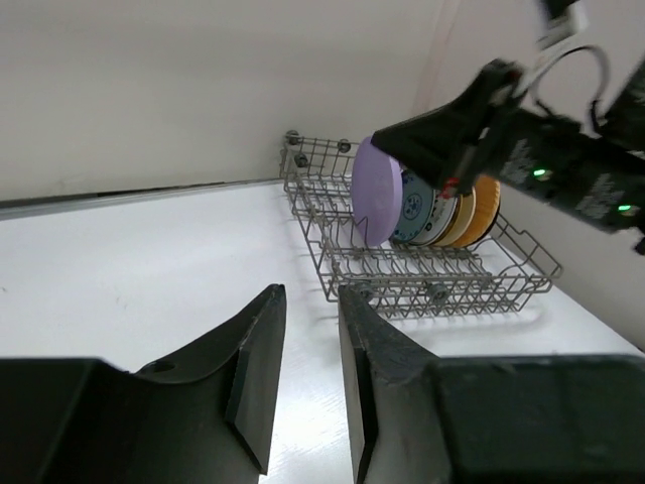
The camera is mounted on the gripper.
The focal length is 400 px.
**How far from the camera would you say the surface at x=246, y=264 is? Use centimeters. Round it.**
63 centimeters

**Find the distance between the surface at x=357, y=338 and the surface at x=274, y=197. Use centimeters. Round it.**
73 centimeters

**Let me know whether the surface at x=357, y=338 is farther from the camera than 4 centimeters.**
yes

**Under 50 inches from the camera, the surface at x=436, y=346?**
yes

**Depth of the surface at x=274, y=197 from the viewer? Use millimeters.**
805 millimeters

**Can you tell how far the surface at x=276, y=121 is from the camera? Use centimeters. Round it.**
82 centimeters

